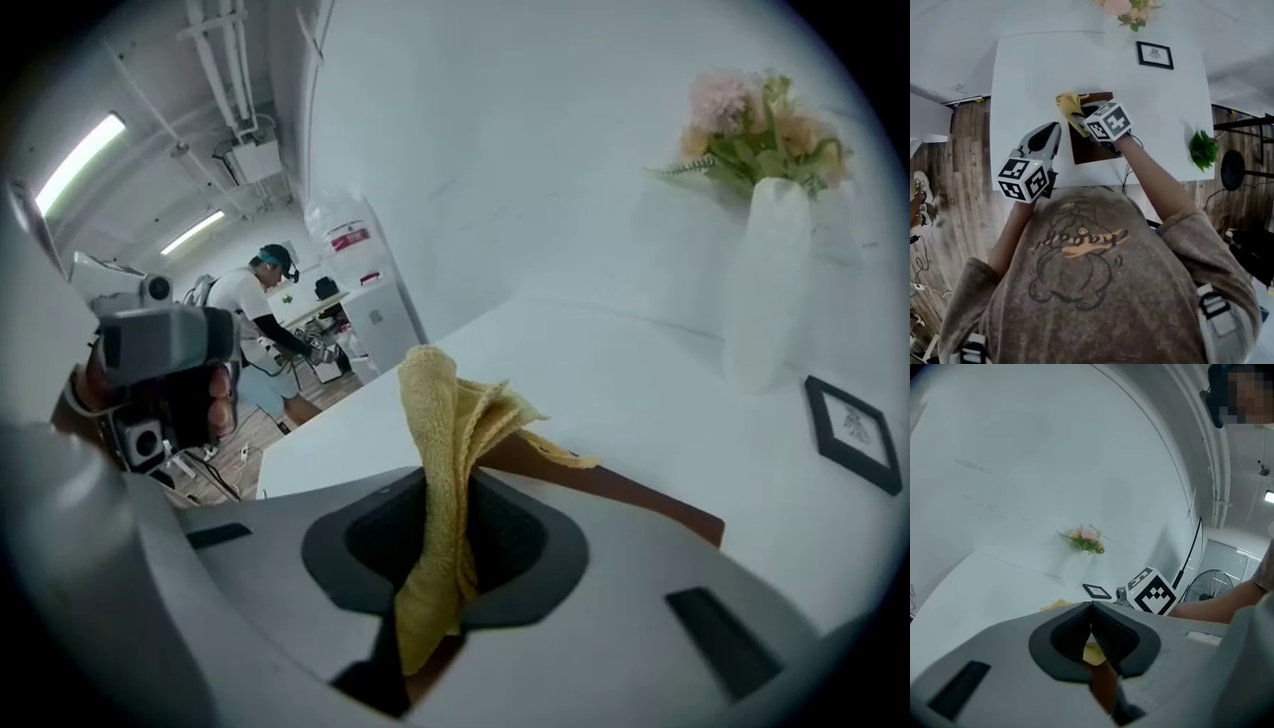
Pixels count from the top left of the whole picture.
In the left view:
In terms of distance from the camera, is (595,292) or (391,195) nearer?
(595,292)

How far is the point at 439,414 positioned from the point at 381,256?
112.6 cm

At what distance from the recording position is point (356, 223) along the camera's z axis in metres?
0.889

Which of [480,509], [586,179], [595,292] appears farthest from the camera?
[595,292]

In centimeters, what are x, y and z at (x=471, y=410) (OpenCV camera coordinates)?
(0.8, 2.4, 10.1)

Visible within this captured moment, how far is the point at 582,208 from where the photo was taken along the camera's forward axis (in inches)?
10.52

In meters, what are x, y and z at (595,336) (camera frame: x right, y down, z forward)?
(0.211, -0.037, 0.287)

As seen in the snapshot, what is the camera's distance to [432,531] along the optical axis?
0.082 metres

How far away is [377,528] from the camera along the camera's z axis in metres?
0.060

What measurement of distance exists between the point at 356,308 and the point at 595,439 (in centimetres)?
109.7

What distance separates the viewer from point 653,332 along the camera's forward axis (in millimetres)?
247

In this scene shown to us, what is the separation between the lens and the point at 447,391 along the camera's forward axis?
10.3 centimetres

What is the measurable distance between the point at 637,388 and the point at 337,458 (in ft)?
1.194

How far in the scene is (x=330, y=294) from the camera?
3738 millimetres

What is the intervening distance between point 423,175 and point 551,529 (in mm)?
737

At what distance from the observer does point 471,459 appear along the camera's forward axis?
0.308ft

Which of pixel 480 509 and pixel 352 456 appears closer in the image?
pixel 480 509
